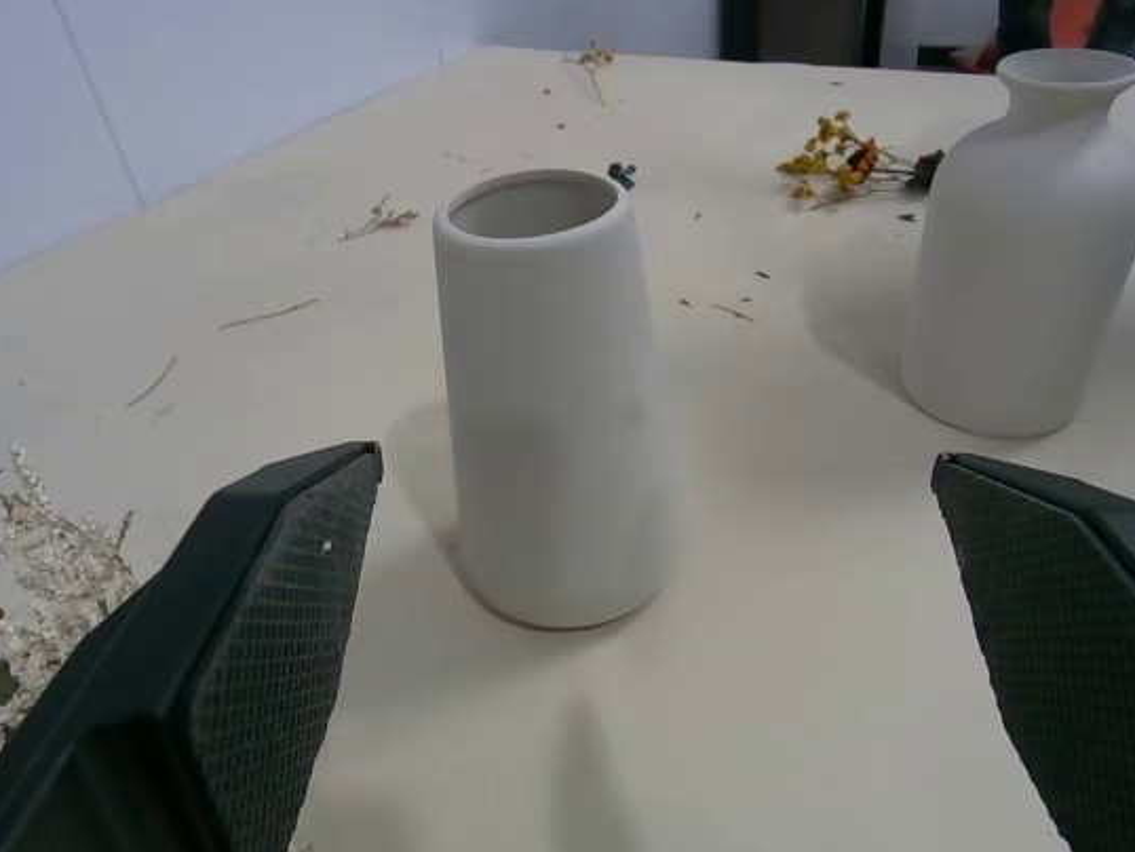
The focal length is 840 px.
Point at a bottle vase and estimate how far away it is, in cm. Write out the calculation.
Position in the image: (1024, 239)
Edge pixels: (930, 207), (1129, 269)
Size in the image = √((1129 - 930)² + (269 - 207)²) = 208 px
True size ≈ 7.1 cm
Distance = focal length · true size / size in the image = 840 · 7.1 / 208 = 28.7 cm
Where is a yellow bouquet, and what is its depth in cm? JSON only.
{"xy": [849, 169], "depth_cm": 50.3}
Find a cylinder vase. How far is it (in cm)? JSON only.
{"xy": [551, 393], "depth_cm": 21.8}
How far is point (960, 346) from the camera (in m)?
0.308
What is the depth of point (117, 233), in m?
0.569
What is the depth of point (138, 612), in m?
0.064
